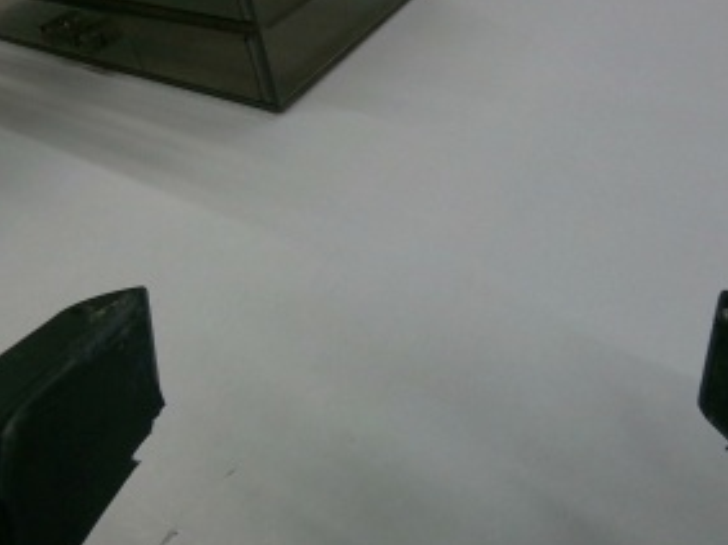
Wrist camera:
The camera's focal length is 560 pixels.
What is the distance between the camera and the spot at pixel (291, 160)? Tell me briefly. I'd estimate 8.3 inches.
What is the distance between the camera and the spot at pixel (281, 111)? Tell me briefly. I'd estimate 9.2 inches.
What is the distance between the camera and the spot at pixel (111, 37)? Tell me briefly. I'd estimate 10.1 inches.
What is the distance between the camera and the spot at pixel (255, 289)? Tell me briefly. I'd estimate 6.7 inches.
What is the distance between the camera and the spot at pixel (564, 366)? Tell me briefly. I'd estimate 5.5 inches.
